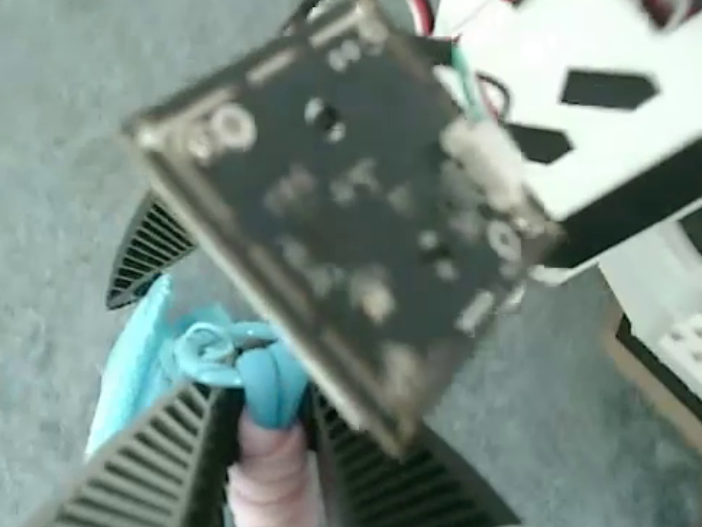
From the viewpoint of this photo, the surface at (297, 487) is 4.8 in away.
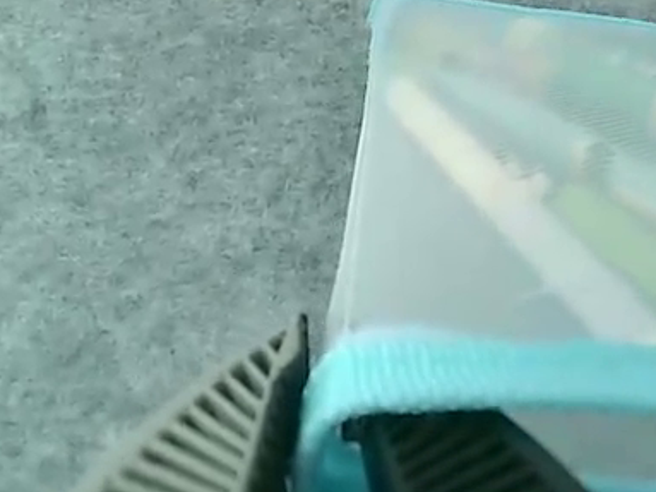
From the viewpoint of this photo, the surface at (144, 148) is 9.8 in away.
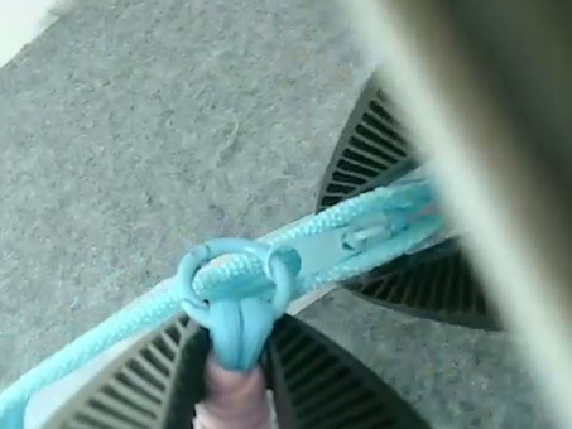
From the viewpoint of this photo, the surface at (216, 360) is 4.7 in away.
